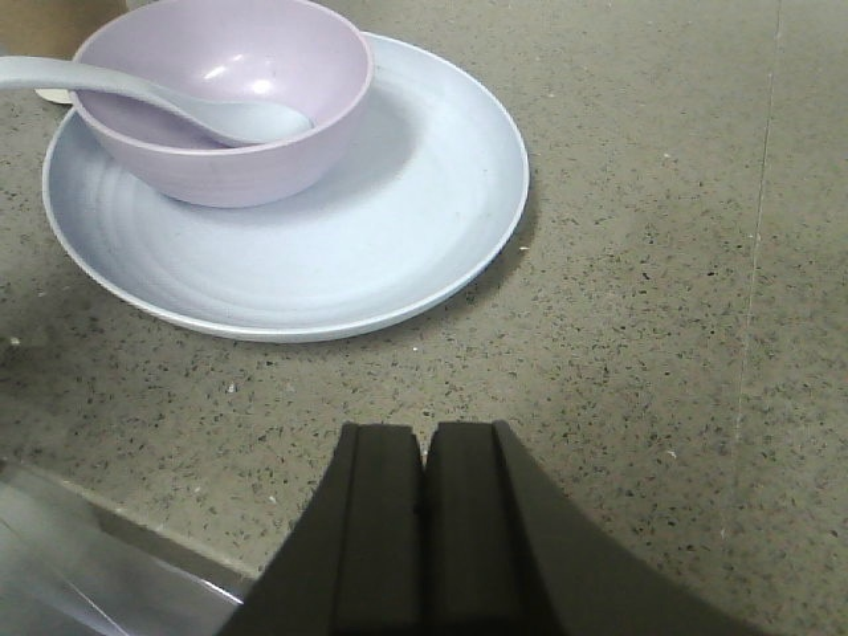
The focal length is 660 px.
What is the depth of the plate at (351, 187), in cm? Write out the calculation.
Actual size ≈ 20.8 cm
Opposite edges: (74, 259), (523, 143)
Size in the image = sqrt((523 - 74)^2 + (259 - 143)^2) = 464 px
Depth = focal length * actual size / size in the image = 660 * 20.8 / 464 = 29.6 cm
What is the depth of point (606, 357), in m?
0.286
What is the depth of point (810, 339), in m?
0.303
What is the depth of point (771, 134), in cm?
40.5
